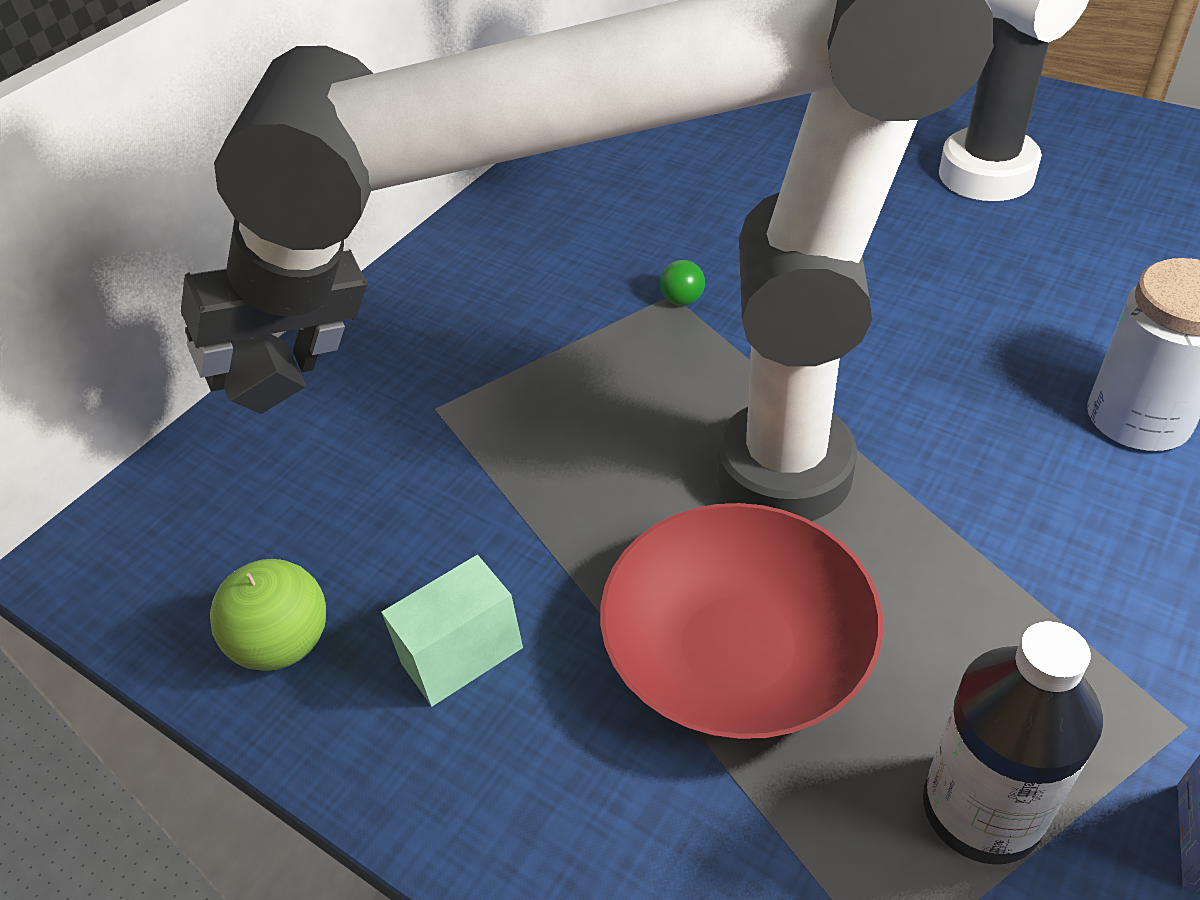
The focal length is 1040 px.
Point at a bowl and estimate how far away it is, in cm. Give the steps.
Pixel: (741, 621)
Edge pixels: (601, 621), (882, 621)
Apparent size = 882 − 601 = 281 px
True size ≈ 17.5 cm
Distance = focal length × true size / apparent size = 1040 × 17.5 / 281 = 64.8 cm
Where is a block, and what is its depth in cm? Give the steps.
Pixel: (262, 373)
Edge pixels: (224, 387), (292, 357)
Apparent size = √((292 − 224)² + (387 − 357)²) = 74 px
True size ≈ 5.1 cm
Distance = focal length × true size / apparent size = 1040 × 5.1 / 74 = 71.7 cm
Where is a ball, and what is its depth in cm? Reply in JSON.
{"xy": [682, 282], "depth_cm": 90.4}
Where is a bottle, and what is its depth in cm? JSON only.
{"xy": [1013, 745], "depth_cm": 49.9}
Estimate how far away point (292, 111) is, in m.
0.523
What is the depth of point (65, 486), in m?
0.809
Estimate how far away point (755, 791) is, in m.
0.620
